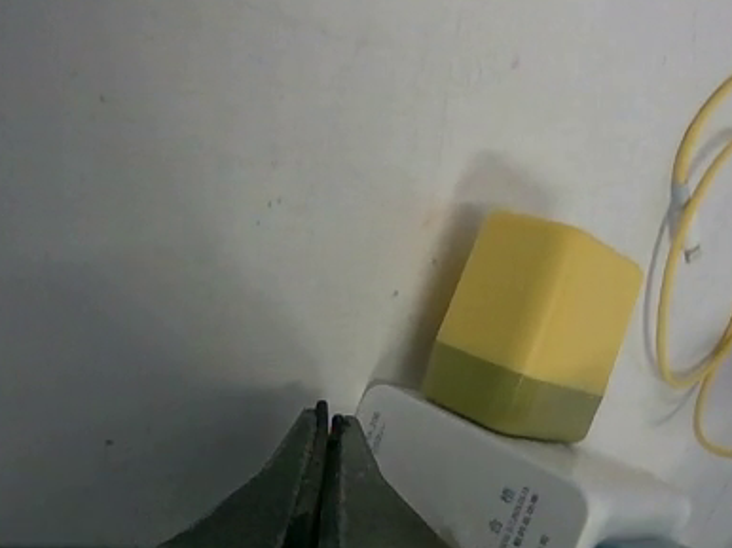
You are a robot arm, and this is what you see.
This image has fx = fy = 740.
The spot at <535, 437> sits 16.0 cm from the camera.
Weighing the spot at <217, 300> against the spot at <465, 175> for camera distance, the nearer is the spot at <217, 300>.
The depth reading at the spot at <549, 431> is 16.3 cm.
